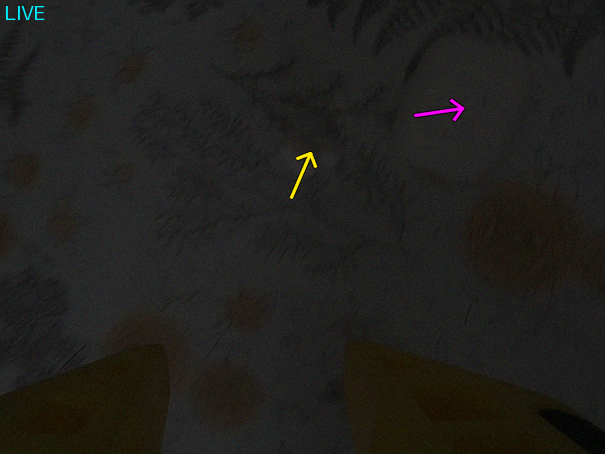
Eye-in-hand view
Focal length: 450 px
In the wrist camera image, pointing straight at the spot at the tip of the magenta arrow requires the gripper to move up.
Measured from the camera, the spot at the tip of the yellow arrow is 0.206 metres away.
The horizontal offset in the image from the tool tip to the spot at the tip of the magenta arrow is 0.084 metres right.
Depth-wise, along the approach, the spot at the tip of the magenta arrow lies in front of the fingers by 0.104 metres.
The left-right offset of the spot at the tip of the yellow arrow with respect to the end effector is 0.027 metres right.
